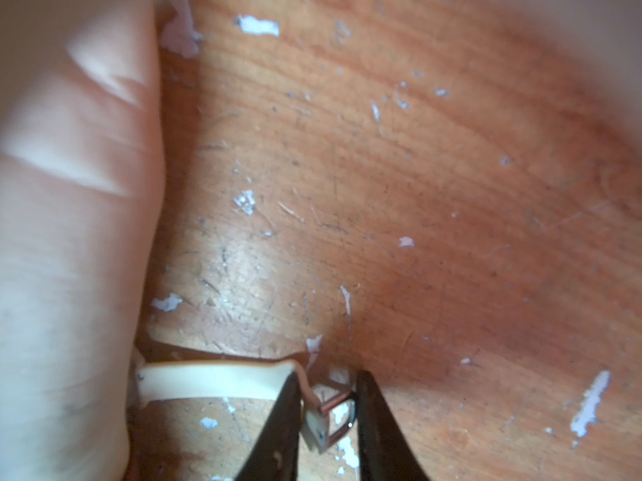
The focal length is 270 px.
Query: Which object lies further away from the lens, the spot at pixel (x=610, y=423) or the spot at pixel (x=525, y=85)?
Result: the spot at pixel (x=610, y=423)
Query: Which object lies further away from the lens, the spot at pixel (x=519, y=100) or the spot at pixel (x=527, y=458)?
Result: the spot at pixel (x=527, y=458)
Query: Give me the range from the camera to the spot at pixel (x=566, y=329). Answer in inches.
Result: ~3.5 inches
Query: If I'm looking through this camera, how far away is the spot at pixel (x=229, y=298) in inches?
Result: ~3.7 inches
Query: What's the camera's distance to the spot at pixel (x=384, y=221) in inches?
Result: ~3.3 inches
Query: Report the point-to-point distance between the spot at pixel (x=566, y=329) and the spot at pixel (x=519, y=100). Answer in inches.
Result: ~2.9 inches
